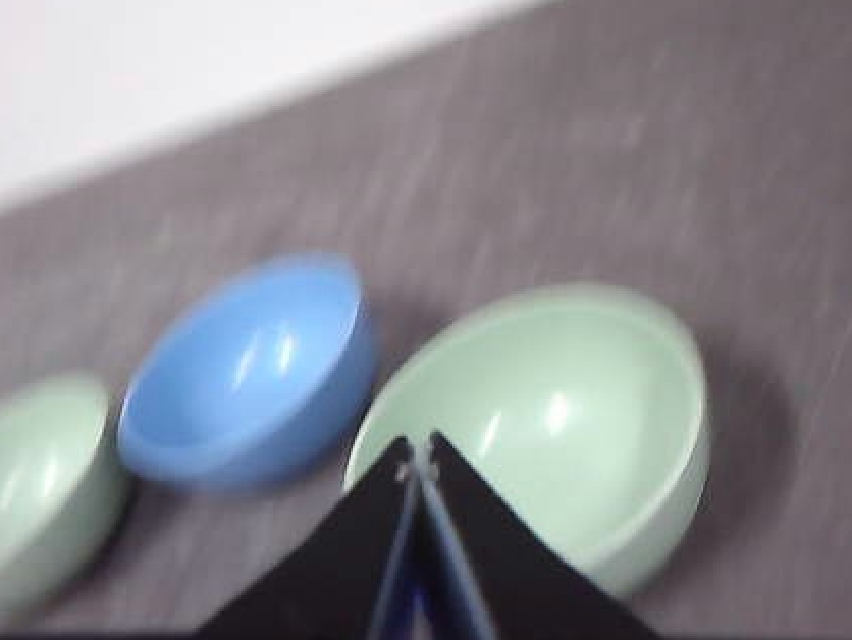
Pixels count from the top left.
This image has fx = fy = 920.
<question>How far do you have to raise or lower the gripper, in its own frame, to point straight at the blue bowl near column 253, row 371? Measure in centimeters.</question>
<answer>15.8 cm down</answer>
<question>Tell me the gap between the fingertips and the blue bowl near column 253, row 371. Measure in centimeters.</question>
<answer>roughly 38.7 cm</answer>
